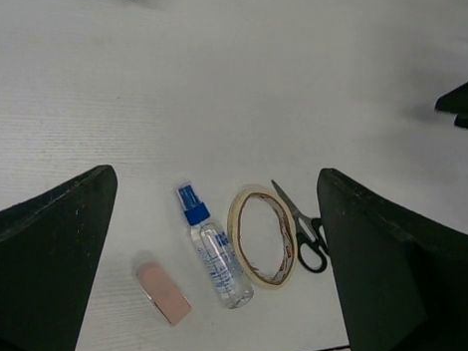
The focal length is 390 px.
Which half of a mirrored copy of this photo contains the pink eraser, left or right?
Right

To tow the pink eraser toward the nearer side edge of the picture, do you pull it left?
Yes

